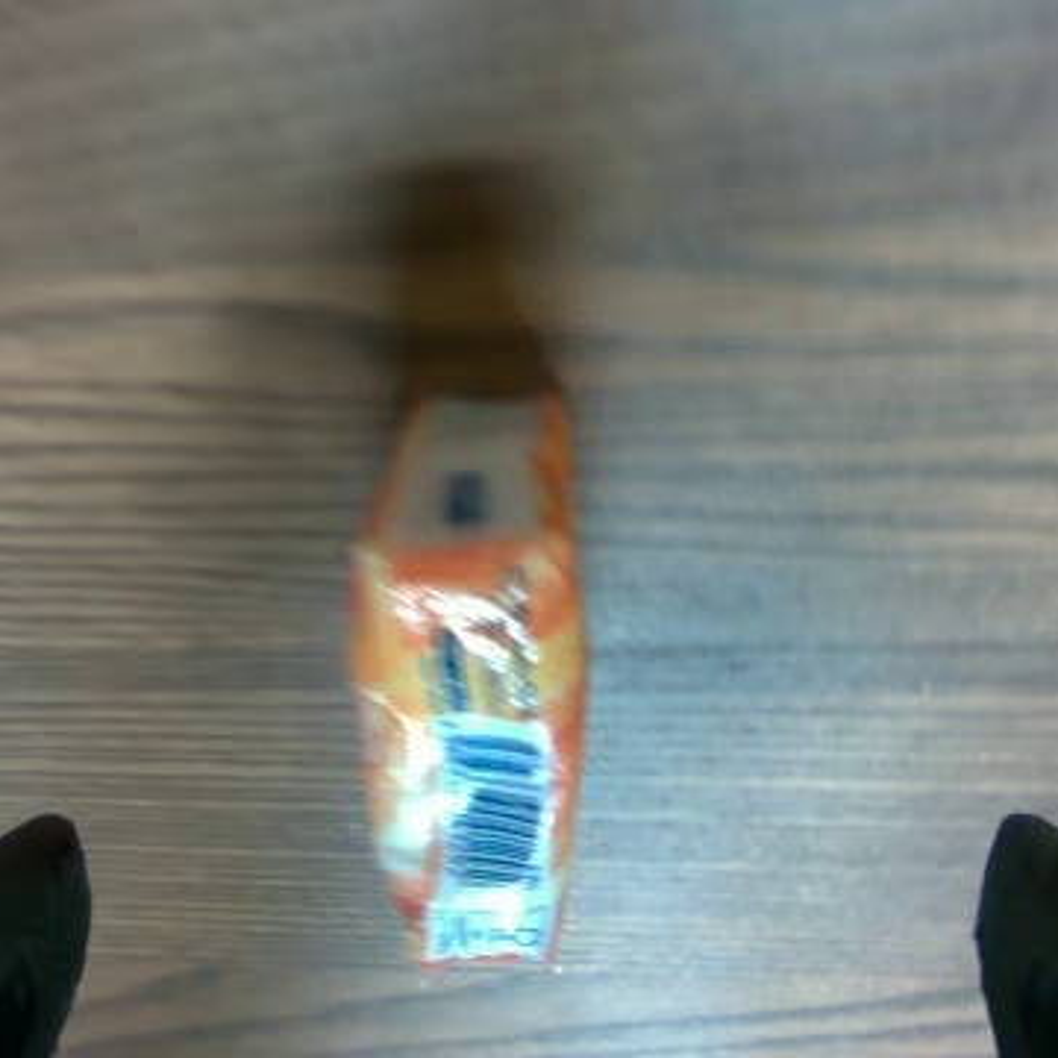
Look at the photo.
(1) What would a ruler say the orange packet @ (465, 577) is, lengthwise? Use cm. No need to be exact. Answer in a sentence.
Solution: Taking its longest dimension, the orange packet @ (465, 577) measures about 8 centimetres.
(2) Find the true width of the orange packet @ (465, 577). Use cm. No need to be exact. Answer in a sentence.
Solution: A gripper closing on the orange packet @ (465, 577) needs an opening of about 3 centimetres.
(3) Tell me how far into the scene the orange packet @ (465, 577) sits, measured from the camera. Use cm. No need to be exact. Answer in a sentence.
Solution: The distance from the camera to the orange packet @ (465, 577) is 11 centimetres.
